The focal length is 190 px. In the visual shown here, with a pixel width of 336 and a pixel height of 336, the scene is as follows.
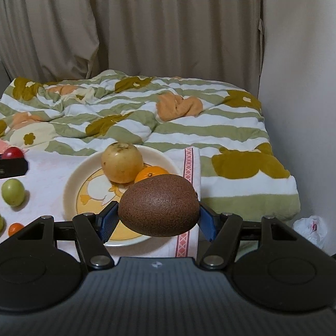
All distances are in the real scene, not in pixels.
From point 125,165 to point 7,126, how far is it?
1016mm

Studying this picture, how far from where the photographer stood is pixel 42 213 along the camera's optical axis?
0.945 ft

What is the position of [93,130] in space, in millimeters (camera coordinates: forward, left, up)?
(758, 308, 155)

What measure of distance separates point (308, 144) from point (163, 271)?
80.9 cm

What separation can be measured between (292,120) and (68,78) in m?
1.516

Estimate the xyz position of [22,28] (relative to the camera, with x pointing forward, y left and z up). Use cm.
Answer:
(89.2, 114.4, 110.2)

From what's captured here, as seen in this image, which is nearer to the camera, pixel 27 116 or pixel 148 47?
pixel 27 116

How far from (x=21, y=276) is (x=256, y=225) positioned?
0.337ft

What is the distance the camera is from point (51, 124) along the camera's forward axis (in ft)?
2.497

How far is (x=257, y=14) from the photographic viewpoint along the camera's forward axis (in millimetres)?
801

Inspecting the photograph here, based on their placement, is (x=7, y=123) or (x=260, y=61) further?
(x=260, y=61)

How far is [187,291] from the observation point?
4.5 centimetres

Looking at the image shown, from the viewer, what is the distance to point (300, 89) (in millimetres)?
637

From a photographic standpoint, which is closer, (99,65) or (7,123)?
(7,123)

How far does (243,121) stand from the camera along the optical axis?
762mm

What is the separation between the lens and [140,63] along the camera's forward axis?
126.9cm

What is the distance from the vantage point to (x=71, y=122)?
2.659 feet
